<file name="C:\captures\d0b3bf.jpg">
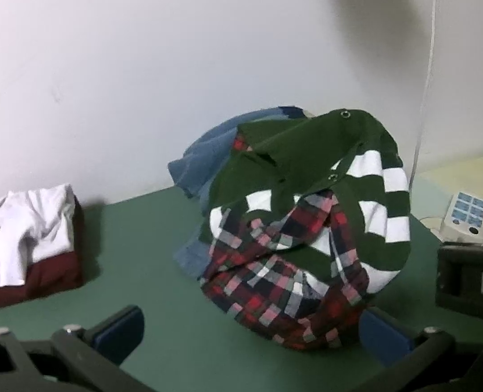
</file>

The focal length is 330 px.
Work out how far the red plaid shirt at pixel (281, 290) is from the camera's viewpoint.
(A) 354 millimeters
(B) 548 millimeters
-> (A) 354 millimeters
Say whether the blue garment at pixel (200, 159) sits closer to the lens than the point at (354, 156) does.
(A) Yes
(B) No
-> (B) No
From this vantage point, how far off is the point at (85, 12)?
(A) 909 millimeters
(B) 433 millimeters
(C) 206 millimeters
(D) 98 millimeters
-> (B) 433 millimeters
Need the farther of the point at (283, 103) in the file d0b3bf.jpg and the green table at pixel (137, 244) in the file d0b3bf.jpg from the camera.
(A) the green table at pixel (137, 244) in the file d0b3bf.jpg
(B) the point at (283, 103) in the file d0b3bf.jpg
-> (B) the point at (283, 103) in the file d0b3bf.jpg
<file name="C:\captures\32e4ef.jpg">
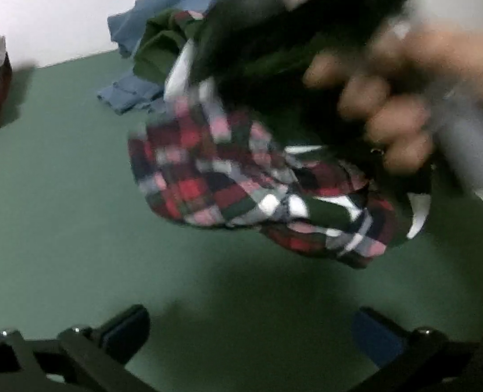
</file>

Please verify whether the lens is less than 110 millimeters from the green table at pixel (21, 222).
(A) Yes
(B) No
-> (B) No
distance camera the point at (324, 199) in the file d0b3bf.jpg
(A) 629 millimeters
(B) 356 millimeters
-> (B) 356 millimeters
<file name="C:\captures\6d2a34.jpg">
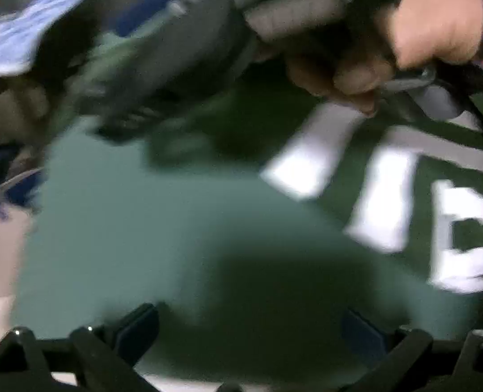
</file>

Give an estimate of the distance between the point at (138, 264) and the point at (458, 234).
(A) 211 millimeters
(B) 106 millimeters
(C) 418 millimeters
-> (A) 211 millimeters
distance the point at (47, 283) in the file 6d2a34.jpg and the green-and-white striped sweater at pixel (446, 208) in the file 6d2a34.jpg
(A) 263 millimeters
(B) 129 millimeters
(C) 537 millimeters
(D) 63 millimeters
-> (A) 263 millimeters
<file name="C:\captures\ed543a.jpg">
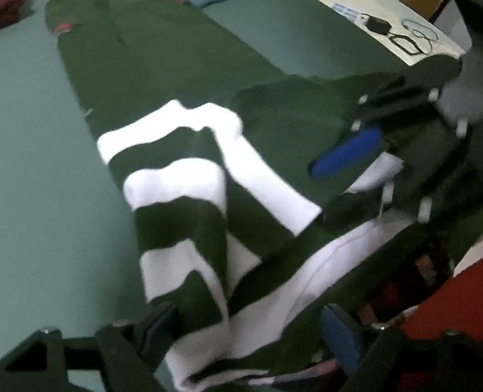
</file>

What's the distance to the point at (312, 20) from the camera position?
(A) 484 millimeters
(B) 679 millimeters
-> (A) 484 millimeters
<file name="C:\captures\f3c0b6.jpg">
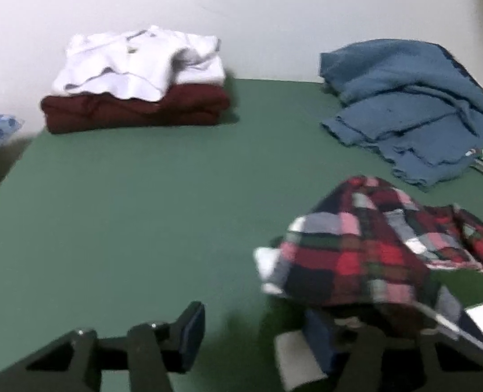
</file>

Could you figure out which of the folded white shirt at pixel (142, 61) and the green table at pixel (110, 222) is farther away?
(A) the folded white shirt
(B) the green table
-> (A) the folded white shirt
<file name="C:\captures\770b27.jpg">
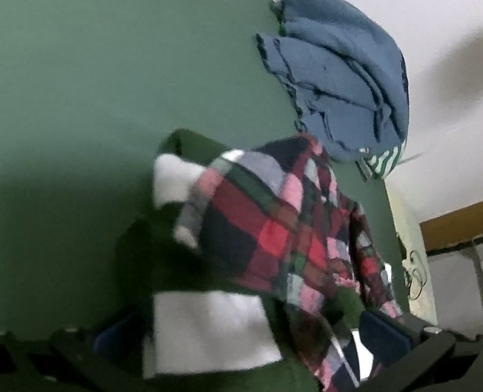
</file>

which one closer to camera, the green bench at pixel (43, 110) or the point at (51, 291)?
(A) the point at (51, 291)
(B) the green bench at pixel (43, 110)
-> (A) the point at (51, 291)
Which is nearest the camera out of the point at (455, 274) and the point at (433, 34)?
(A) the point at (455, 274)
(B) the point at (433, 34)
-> (B) the point at (433, 34)
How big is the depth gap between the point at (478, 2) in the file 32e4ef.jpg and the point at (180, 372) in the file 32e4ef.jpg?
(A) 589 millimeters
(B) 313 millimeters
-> (A) 589 millimeters
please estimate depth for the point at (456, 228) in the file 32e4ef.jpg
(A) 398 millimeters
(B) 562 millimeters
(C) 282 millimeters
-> (C) 282 millimeters
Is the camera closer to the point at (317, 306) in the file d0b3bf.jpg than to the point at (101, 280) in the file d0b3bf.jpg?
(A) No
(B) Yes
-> (B) Yes
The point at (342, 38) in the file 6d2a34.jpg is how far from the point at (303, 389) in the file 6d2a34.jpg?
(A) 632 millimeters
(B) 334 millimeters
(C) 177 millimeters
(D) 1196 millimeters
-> (C) 177 millimeters
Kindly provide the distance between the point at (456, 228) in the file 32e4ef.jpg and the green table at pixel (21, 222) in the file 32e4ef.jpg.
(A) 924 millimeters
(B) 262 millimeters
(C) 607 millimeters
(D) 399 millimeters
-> (D) 399 millimeters
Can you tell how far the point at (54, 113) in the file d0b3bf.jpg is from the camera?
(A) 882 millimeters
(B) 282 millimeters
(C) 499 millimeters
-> (C) 499 millimeters
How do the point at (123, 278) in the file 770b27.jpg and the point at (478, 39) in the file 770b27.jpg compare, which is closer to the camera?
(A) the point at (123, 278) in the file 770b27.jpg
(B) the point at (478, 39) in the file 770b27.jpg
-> (A) the point at (123, 278) in the file 770b27.jpg
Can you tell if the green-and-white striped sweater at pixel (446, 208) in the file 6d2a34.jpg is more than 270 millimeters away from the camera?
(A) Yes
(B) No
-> (B) No
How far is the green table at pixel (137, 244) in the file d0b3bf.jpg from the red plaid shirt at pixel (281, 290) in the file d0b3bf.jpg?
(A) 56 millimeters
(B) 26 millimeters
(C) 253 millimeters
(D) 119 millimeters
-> (C) 253 millimeters
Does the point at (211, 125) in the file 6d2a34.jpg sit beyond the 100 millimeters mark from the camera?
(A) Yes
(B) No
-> (A) Yes
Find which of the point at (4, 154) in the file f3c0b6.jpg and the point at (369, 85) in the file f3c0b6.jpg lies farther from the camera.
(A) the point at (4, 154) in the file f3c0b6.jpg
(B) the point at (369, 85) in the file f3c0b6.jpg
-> (A) the point at (4, 154) in the file f3c0b6.jpg
